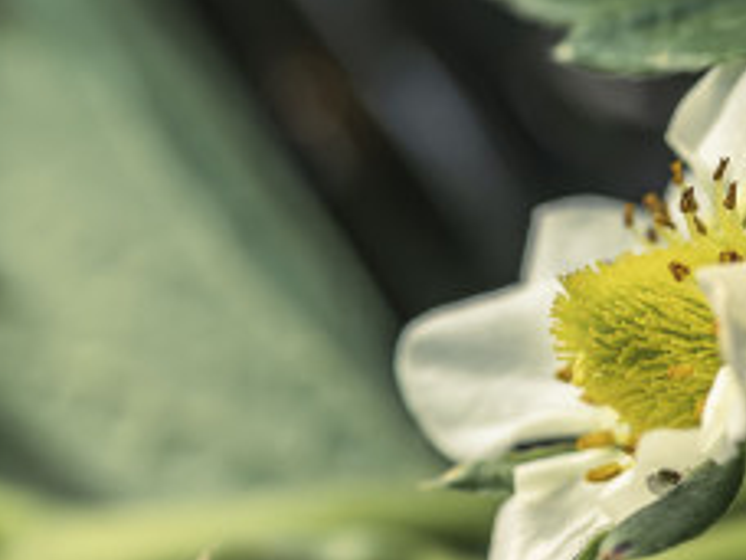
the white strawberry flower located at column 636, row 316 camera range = 5.4 inches
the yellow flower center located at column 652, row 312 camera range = 5.4 inches
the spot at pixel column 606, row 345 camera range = 5.4 inches
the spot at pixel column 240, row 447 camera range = 8.2 inches
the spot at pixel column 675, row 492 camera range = 5.0 inches
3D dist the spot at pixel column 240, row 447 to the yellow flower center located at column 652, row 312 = 2.9 inches
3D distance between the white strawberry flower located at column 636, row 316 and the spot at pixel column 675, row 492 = 0.5 inches
